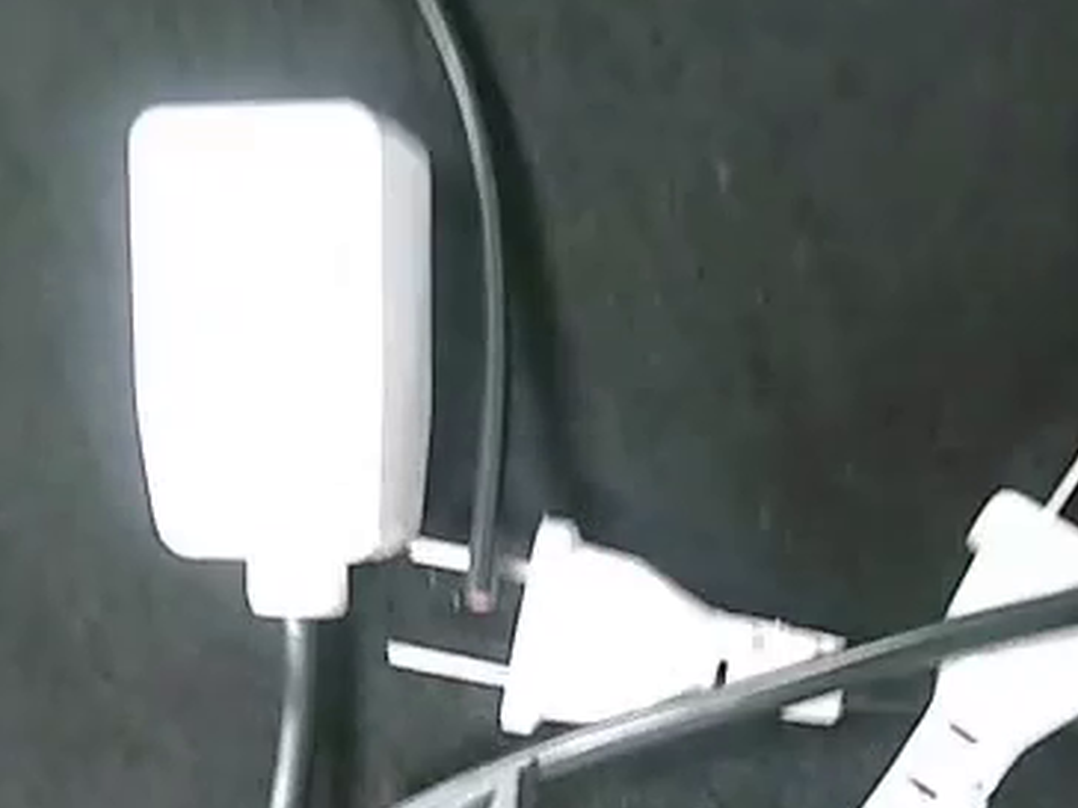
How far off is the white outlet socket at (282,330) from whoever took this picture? 14.8 cm
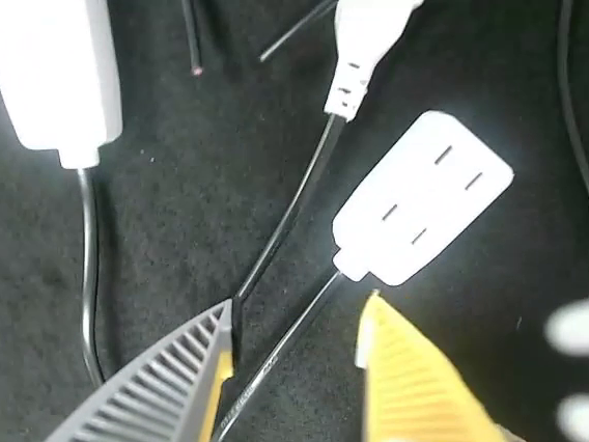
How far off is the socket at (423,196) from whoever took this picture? 14.0 cm
